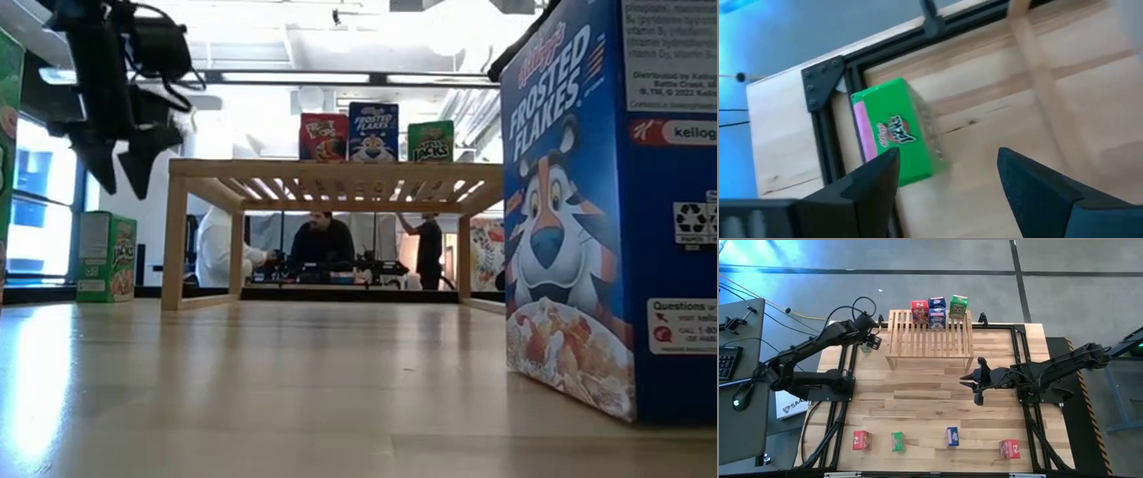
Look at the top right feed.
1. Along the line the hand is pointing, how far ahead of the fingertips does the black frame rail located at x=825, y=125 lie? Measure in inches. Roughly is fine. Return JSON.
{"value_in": 6}
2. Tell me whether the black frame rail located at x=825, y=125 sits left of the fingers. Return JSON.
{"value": true}
